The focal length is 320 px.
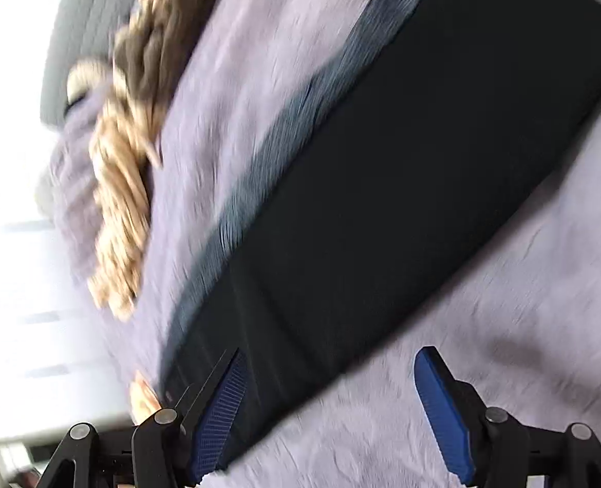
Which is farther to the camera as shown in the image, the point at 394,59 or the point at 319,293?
the point at 319,293

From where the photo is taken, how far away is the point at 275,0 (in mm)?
236

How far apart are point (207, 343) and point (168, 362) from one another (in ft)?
0.680

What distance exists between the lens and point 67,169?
97.4 centimetres

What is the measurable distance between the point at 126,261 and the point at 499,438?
784 mm

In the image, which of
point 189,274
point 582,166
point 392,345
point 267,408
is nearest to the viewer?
point 582,166

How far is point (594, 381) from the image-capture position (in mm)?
83

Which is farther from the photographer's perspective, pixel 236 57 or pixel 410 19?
pixel 236 57

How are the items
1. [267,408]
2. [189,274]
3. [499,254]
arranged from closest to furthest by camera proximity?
[499,254]
[267,408]
[189,274]

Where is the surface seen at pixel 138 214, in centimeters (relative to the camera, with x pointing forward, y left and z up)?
(59.5, 33.6, 6.6)

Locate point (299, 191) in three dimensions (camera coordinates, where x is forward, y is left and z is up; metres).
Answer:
(0.218, 0.001, 0.036)

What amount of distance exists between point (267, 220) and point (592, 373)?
0.232 meters

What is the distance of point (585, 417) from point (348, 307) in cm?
15.0

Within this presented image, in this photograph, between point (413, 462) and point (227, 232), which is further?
point (227, 232)

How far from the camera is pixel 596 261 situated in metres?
0.088

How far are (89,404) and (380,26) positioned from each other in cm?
249.1

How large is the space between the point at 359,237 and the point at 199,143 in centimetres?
22.6

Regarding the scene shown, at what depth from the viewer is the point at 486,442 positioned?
0.190 feet

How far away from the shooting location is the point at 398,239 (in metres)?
0.163

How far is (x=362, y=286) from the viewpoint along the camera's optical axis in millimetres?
180

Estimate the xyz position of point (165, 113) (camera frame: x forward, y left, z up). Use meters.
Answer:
(0.520, 0.254, 0.246)

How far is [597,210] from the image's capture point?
0.087m

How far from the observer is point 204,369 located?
35.0cm
